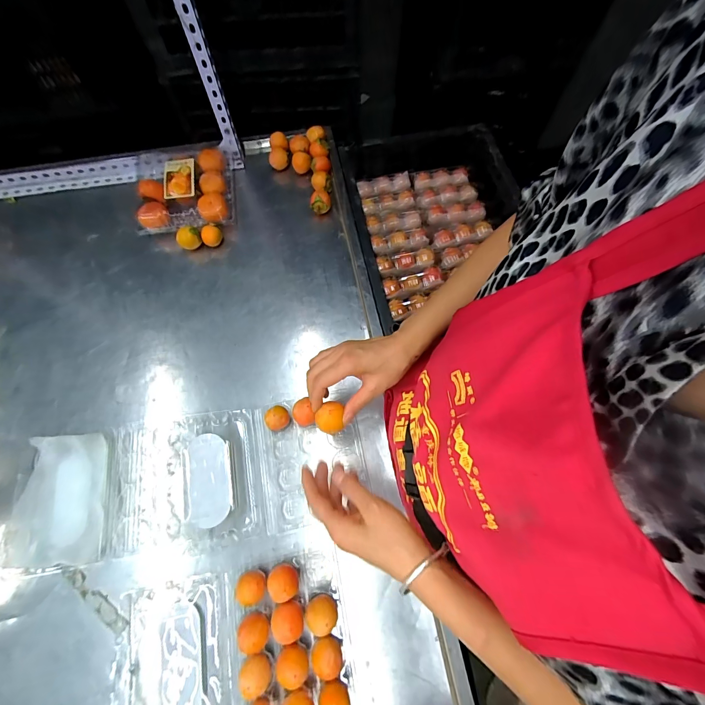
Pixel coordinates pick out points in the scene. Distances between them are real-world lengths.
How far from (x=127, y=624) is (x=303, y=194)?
2.725 ft

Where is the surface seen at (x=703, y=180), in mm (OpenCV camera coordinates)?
(155, -76, 144)

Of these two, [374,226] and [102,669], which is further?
[374,226]

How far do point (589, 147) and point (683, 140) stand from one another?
0.330 feet

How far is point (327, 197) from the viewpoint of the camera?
2.224ft

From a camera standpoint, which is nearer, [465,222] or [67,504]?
[67,504]

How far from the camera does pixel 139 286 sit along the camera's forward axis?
2.155 ft

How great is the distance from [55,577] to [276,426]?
393 millimetres

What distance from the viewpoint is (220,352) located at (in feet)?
2.01

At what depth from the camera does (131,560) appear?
0.48m

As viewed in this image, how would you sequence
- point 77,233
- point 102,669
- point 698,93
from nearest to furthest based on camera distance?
point 698,93, point 102,669, point 77,233

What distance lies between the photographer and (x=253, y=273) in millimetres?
663

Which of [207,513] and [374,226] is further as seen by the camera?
[374,226]

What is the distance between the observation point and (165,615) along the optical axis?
46.5 centimetres

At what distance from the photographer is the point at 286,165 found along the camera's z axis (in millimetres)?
740

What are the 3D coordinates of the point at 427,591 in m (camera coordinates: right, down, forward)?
(0.067, 0.214, 0.292)

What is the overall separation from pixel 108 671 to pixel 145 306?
0.57m

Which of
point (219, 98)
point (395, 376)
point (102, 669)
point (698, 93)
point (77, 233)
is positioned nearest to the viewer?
point (698, 93)

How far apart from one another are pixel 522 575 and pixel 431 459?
4.12 inches

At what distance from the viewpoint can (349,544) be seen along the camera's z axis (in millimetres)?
327

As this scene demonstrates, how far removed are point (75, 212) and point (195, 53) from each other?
0.44m

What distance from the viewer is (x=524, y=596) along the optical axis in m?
0.20

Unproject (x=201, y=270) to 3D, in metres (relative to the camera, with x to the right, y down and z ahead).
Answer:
(-0.315, -0.170, 0.679)
